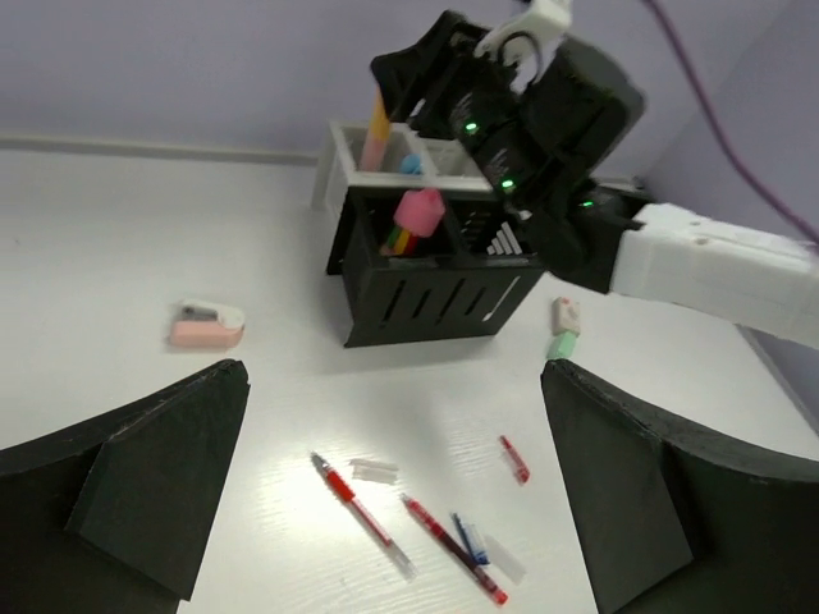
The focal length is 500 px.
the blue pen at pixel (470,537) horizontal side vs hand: right
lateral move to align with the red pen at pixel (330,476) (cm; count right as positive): -6.6
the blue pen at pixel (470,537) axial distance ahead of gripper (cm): 4.4
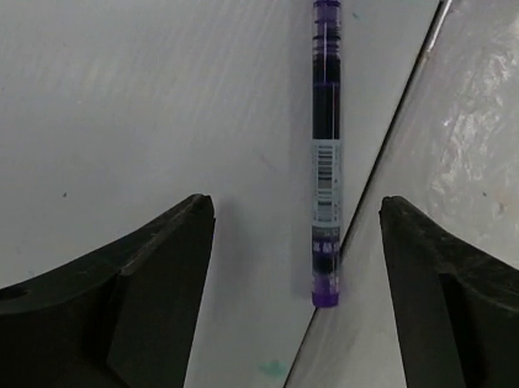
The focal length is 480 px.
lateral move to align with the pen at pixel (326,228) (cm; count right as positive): 1.0
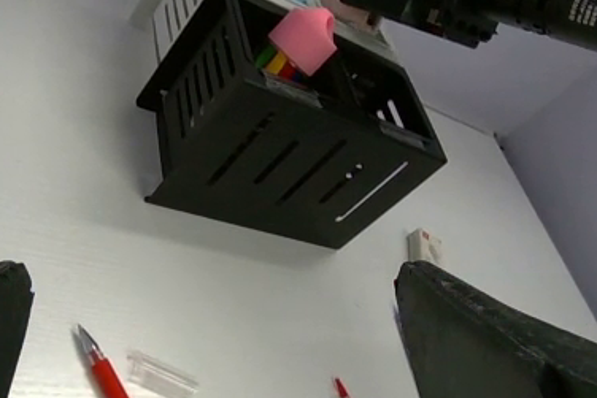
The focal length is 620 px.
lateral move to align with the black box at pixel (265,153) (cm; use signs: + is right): 2.6
